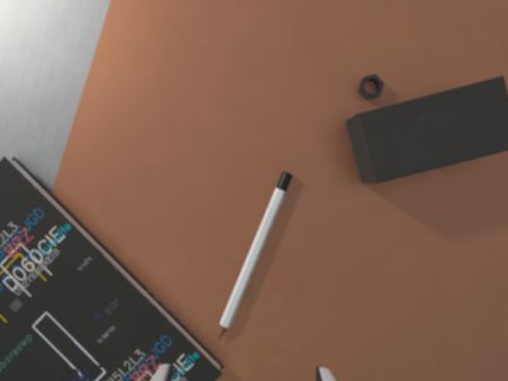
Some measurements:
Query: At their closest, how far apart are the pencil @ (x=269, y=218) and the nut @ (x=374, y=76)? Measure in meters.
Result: 0.079
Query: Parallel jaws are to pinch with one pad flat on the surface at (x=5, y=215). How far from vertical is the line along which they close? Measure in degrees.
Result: 0
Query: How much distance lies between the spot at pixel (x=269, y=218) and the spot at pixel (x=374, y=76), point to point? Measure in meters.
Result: 0.130
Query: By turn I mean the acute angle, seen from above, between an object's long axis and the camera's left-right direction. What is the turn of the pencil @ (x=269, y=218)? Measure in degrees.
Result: 68
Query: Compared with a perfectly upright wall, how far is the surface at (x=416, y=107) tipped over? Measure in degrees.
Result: 90
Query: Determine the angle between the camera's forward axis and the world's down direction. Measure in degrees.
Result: 2
